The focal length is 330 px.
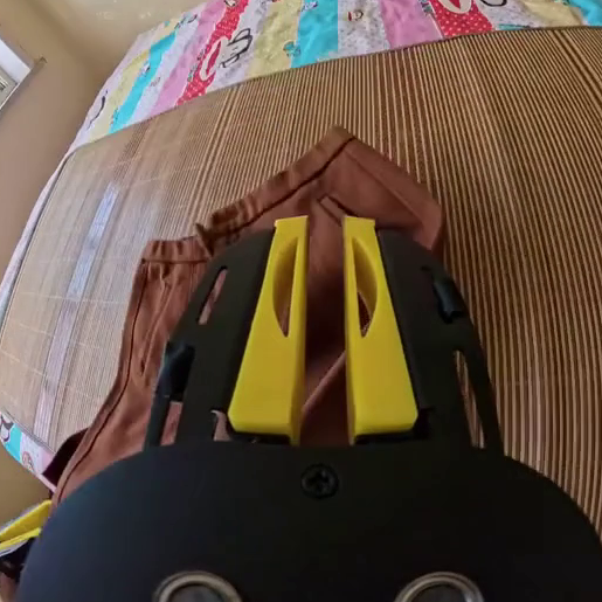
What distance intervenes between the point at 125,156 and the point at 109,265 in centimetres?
37.0

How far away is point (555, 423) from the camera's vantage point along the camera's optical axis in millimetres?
281

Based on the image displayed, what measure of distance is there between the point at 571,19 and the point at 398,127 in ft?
1.748

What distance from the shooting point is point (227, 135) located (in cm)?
64.0

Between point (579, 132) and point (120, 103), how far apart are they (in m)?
1.406

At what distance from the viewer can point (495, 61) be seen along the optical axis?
42.8cm

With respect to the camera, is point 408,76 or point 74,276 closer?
point 408,76

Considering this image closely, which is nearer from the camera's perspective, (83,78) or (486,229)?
(486,229)

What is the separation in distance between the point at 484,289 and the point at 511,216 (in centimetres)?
10.8

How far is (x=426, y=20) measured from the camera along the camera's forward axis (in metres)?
0.533

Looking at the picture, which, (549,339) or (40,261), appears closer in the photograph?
(549,339)

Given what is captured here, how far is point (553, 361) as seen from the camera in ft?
0.981

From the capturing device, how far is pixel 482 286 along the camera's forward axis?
1.178 feet

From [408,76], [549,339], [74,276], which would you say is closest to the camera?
[549,339]

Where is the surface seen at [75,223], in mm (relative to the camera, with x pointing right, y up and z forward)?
(-663, 193, 807)

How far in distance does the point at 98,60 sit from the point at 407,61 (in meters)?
1.945

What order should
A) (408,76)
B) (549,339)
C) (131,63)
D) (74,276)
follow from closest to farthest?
(549,339) < (408,76) < (74,276) < (131,63)

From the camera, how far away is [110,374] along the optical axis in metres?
0.567

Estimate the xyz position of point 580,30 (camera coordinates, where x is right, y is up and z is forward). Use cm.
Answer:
(58.7, 52.2, 35.5)

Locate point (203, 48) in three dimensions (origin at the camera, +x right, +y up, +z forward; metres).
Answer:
(-0.356, 0.848, 0.872)

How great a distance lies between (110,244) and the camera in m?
0.693

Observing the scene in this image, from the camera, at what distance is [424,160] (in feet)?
1.436

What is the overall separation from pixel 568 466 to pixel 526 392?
103 millimetres
